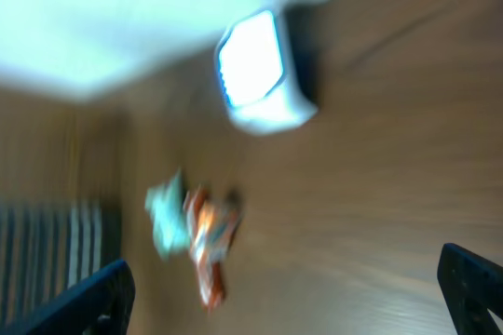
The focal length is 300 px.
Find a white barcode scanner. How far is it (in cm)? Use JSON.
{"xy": [270, 108], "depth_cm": 34.5}
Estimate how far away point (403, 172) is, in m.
0.312
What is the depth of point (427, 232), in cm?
29.4
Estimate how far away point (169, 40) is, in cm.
51.4
